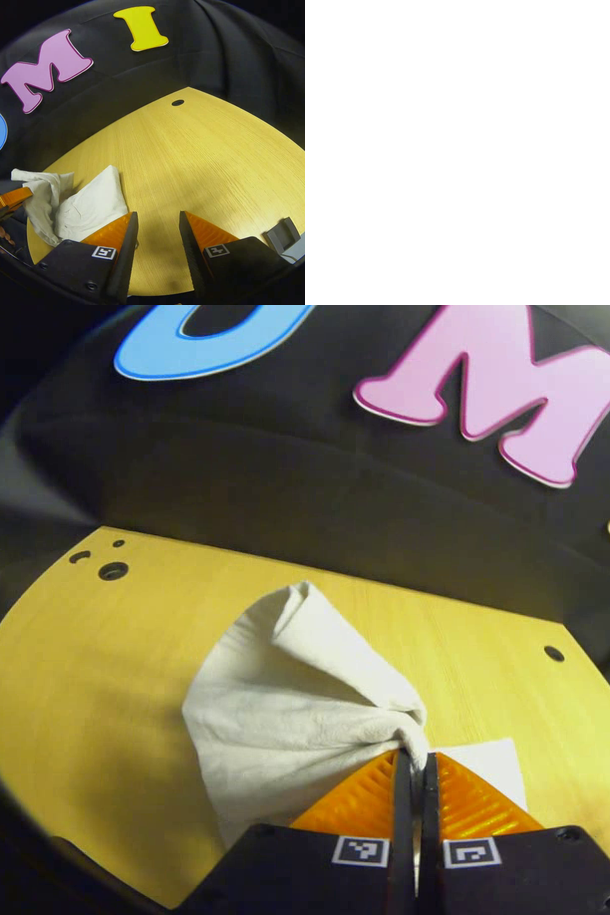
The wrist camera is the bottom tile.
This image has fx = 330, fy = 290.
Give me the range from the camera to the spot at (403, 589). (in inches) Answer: 22.3 in
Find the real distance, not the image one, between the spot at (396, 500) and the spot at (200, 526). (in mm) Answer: 317 mm
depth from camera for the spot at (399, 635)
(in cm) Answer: 47.9 cm
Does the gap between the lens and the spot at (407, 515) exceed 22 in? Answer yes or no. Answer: no
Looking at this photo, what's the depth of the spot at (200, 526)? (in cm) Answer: 50.0 cm
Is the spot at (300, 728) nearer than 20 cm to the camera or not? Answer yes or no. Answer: yes
